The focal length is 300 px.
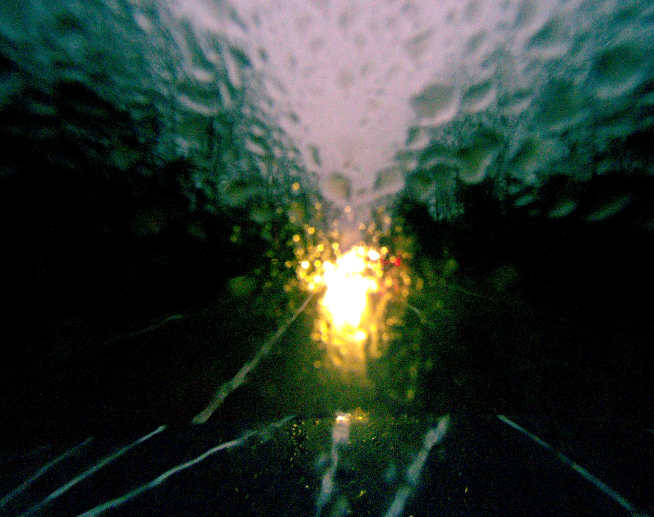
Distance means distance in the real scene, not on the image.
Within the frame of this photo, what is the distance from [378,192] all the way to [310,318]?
64.1 metres

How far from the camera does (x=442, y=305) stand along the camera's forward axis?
10225 millimetres

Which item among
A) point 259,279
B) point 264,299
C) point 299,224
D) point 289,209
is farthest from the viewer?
point 299,224

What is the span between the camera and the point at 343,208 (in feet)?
236

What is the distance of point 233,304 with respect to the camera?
1349cm

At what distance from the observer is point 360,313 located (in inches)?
358

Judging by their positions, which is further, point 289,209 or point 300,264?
point 300,264

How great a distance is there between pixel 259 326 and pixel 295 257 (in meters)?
44.1

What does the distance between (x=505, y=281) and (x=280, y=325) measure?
1813 centimetres

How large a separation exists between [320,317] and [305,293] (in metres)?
7.15

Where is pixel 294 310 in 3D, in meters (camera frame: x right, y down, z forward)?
(-1.09, 1.74, 10.22)

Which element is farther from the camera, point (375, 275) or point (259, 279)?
point (259, 279)

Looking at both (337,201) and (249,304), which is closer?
(249,304)

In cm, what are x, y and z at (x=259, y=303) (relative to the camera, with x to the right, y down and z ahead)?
(-287, 187, 1305)

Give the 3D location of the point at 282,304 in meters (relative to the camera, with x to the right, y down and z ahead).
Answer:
(-1.71, 1.76, 11.93)

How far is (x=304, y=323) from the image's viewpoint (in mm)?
7971

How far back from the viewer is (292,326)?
7.72 meters

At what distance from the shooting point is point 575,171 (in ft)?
94.5

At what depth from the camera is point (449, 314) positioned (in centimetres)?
861

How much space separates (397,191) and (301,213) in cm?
3165

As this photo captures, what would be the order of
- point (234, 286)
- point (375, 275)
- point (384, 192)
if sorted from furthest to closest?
point (384, 192) → point (375, 275) → point (234, 286)

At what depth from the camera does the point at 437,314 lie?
8653 mm

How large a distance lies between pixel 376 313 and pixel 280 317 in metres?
2.89
